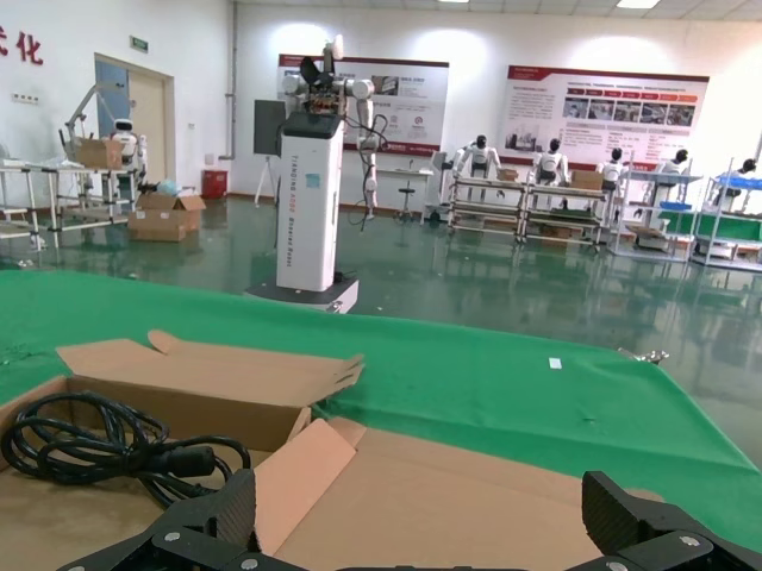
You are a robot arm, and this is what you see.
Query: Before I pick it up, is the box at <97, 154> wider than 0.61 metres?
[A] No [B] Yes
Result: [A]
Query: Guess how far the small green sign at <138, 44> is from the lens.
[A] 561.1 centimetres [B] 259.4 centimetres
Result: [A]
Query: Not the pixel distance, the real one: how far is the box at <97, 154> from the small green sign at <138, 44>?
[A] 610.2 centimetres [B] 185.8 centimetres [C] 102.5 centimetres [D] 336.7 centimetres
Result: [B]
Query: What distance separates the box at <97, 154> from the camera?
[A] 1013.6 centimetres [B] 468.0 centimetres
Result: [B]
